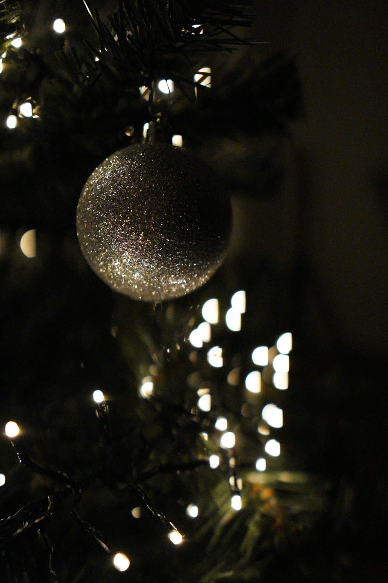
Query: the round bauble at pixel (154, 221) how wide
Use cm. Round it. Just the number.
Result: 6
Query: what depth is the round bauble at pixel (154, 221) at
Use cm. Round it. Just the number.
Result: 21
